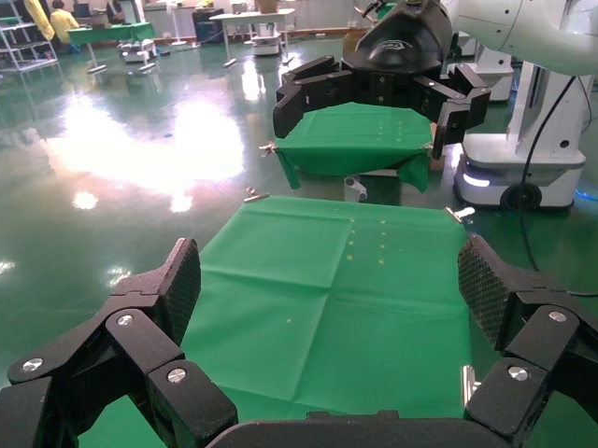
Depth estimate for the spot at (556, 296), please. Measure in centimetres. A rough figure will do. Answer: 11 centimetres.
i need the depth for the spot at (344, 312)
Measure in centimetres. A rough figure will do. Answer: 75 centimetres.
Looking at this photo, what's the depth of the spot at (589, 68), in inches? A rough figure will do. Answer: 19 inches.
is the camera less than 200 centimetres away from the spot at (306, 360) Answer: Yep.
